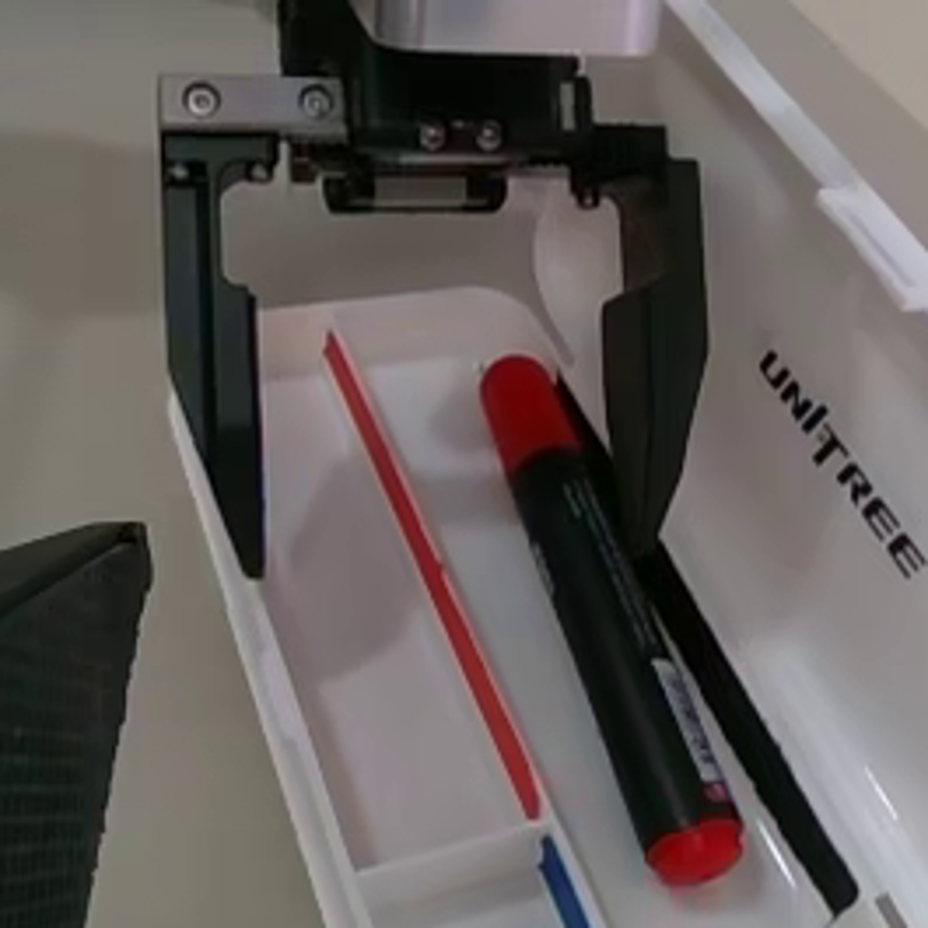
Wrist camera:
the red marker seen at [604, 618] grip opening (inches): 0.7
